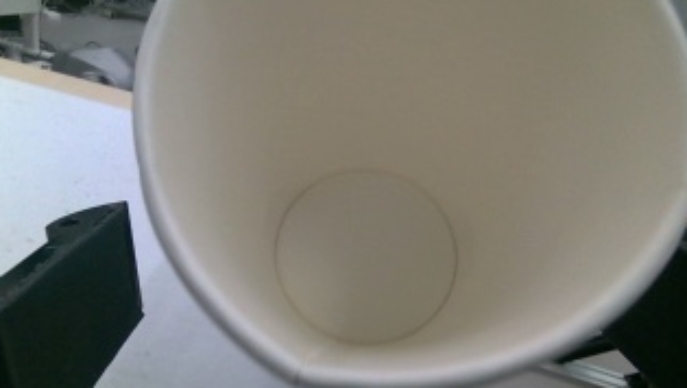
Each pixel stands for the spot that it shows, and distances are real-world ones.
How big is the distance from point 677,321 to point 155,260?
302 millimetres

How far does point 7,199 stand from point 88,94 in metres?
0.26

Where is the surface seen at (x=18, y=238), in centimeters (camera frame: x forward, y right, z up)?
(29.4, -21.1, -2.9)

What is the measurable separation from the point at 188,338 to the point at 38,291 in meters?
0.22

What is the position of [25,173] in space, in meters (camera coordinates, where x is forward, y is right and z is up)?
(0.360, -0.251, 0.017)

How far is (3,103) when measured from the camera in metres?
0.46

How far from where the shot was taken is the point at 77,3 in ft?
10.55

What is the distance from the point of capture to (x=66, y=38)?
2.71m

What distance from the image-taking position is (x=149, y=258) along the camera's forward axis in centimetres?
31.6

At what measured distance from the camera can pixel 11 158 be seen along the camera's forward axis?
1.230 feet

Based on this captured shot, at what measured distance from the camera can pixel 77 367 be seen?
71 millimetres

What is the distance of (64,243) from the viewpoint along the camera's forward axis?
2.79 inches

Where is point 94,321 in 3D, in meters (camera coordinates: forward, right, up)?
(0.076, -0.042, -0.021)

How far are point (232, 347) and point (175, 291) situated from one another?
0.189 ft

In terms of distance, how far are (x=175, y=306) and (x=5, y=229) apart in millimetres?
128

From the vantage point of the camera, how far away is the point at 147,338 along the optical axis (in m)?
0.25

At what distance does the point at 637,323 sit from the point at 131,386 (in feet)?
0.73

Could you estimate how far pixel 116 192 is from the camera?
0.38 meters
